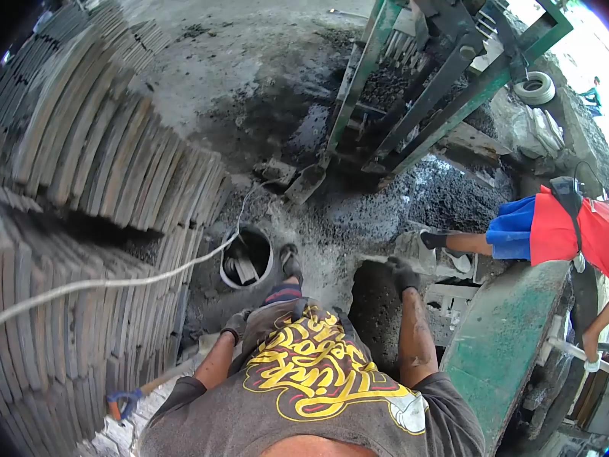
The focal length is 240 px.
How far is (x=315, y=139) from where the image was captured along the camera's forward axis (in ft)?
5.335

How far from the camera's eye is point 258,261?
1.174 metres

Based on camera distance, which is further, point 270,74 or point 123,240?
point 270,74

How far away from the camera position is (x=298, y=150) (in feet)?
5.325

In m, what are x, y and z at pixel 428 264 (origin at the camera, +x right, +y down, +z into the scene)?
(0.711, 0.201, 1.198)

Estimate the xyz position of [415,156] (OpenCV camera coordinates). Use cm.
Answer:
(55.6, -36.9, 105.0)

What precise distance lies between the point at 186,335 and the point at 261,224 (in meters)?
0.854

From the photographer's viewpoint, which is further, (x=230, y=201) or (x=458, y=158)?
(x=230, y=201)

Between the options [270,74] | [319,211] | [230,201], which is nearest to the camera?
[230,201]

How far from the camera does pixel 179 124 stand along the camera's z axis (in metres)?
1.550

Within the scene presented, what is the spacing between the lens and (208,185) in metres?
0.965

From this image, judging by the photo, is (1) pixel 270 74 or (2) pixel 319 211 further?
(1) pixel 270 74

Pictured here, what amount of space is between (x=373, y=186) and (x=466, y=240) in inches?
30.11

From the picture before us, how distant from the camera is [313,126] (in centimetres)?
165.4

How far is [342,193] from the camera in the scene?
1.564 m

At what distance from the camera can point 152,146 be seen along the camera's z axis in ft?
1.651

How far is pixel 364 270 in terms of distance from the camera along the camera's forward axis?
1.827m

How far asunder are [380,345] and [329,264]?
90.2 centimetres

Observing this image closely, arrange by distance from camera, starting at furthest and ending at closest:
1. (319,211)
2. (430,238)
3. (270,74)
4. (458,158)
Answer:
(270,74), (319,211), (430,238), (458,158)

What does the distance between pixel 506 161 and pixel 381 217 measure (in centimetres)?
191.8

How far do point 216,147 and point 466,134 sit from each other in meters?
1.531

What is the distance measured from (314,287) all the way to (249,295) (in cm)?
38.9

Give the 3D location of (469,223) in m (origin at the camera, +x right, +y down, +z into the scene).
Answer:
(1.313, -0.060, 1.541)
